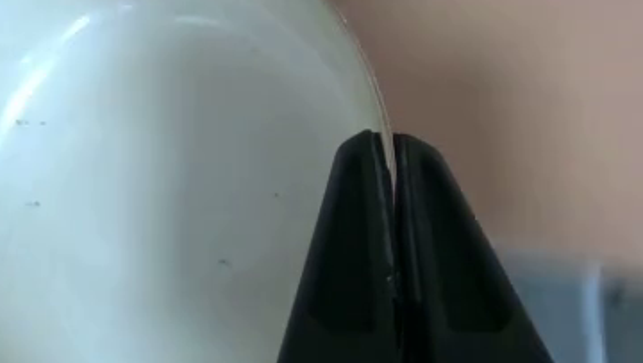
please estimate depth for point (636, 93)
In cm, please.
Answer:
Looks like 18.5 centimetres.
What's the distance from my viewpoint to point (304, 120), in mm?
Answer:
Looks like 163 millimetres.
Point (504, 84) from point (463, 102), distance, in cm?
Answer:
The distance is about 1.5 centimetres.
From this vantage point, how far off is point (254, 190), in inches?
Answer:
The depth is 6.6 inches.
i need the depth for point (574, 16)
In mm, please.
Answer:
196 millimetres, roughly.
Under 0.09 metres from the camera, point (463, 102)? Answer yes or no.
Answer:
No
